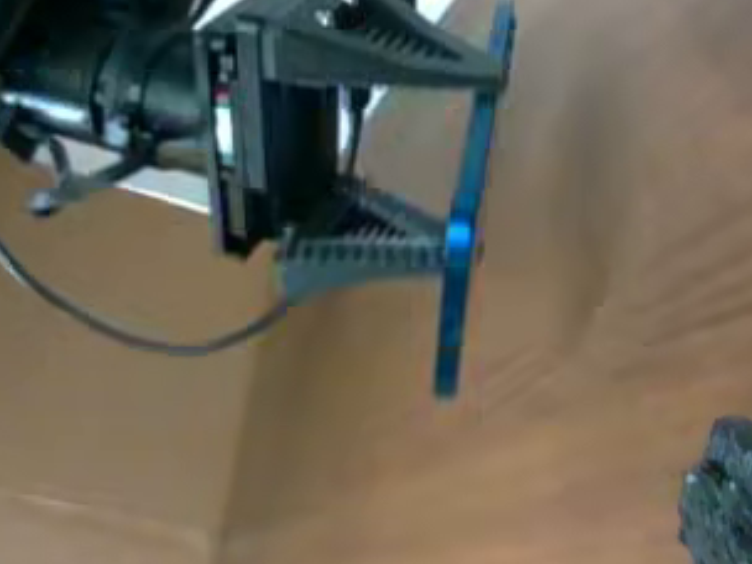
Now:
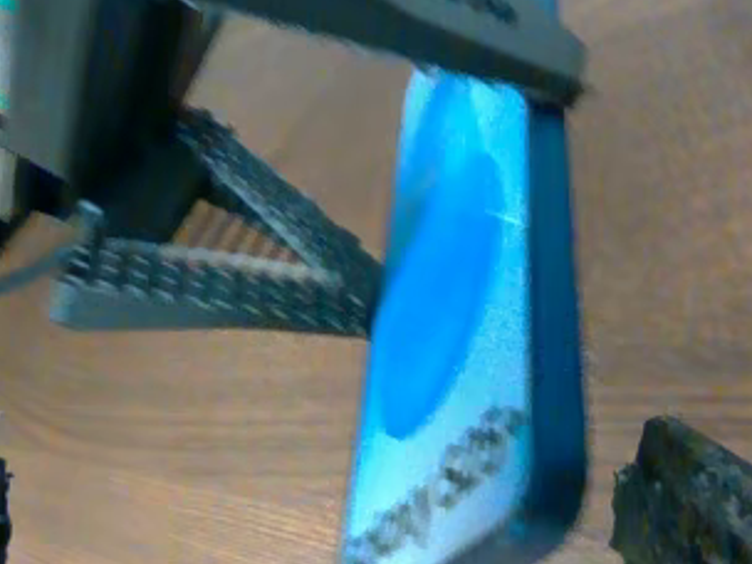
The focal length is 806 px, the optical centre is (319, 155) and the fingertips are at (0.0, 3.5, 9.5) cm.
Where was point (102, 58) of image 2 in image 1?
[274, 125]
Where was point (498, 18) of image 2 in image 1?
[453, 59]
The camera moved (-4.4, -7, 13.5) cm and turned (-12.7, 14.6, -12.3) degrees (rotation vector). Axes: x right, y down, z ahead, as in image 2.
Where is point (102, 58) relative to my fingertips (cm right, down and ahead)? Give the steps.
In image 1: (274, 125)
Lens distortion: small
Corrected for the turn = (274, 125) rotated by (12.7, -14.6, 12.3) degrees = (84, -97)
Parallax in y = -97 - 58 = -155 px
Pixels from centre = -97 - 155 = -252 px
Depth = (focal length * move down - pixels from centre * move ahead) / parallax = (806 * (-7) - (-252) * 13.5) / (-155) = (-5642 - (-3402)) / (-155) = -2240 / (-155) = 14.5 cm
Right of the camera = (x - centre x) * depth / focal length = (102 - 319) * 14.5 / 806 = -3.9 cm
Down from the camera = (y - centre y) * depth / focal length = (58 - 155) * 14.5 / 806 = -1.7 cm
Offset = (right, down, depth) - fingertips = (-3.9, -1.7, 14.5) - (0.0, 3.5, 9.5) = (-3.9, -5.2, 5.0) cm
If I closed now, would that point be between the fingertips? no
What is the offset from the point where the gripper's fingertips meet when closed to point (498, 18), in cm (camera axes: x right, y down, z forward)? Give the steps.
In image 1: (453, 59)
Lens distortion: small
Corrected for the turn = (453, 59) rotated by (12.7, -14.6, 12.3) degrees = (286, -117)
Parallax in x = 286 - 498 = -212 px
Pixels from centre = 286 - 319 = -33 px
Depth = (focal length * move right - pixels from centre * move ahead) / parallax = (806 * (-4.4) - (-33) * 13.5) / (-212) = (-3546.4 - (-445.5)) / (-212) = -3100.9 / (-212) = 14.6 cm
Right of the camera = (x - centre x) * depth / focal length = (498 - 319) * 14.6 / 806 = 3.2 cm
Down from the camera = (y - centre y) * depth / focal length = (18 - 155) * 14.6 / 806 = -2.5 cm
Offset = (right, down, depth) - fingertips = (3.2, -2.5, 14.6) - (0.0, 3.5, 9.5) = (3.2, -6.0, 5.1) cm
If I closed now, would that point be between the fingertips? no
